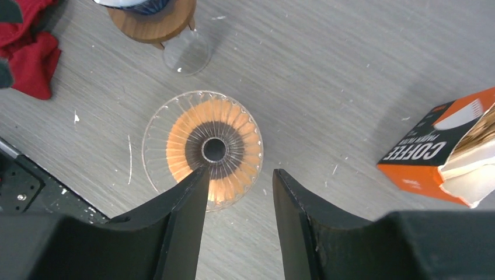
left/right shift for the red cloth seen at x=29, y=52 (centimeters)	34 to the left
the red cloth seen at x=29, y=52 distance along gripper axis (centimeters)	28
